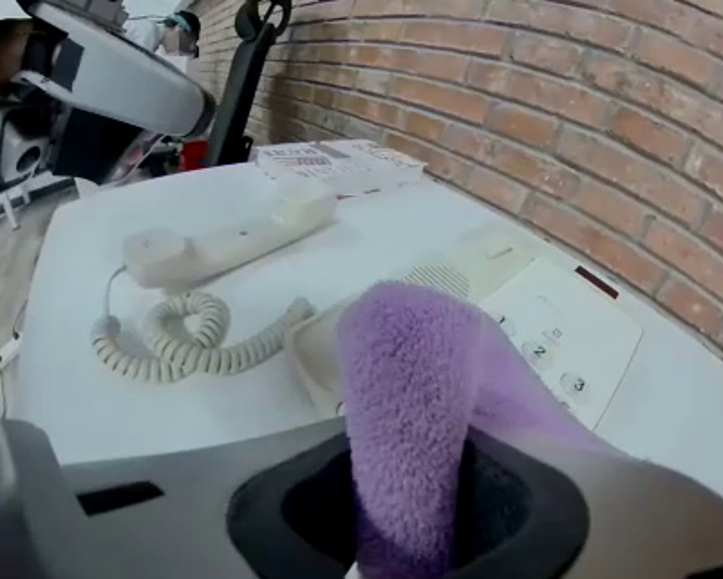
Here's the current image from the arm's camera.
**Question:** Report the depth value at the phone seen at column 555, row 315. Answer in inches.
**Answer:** Close to 5.9in.

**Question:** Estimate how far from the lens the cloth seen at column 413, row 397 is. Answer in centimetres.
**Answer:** Close to 6.7cm.

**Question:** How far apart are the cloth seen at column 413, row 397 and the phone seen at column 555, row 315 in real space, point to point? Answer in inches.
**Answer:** About 5.5in.

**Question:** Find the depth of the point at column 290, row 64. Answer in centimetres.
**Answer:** About 74.7cm from the camera.

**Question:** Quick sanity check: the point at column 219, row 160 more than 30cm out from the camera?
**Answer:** Yes.

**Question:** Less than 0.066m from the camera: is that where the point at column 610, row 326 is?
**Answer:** No.

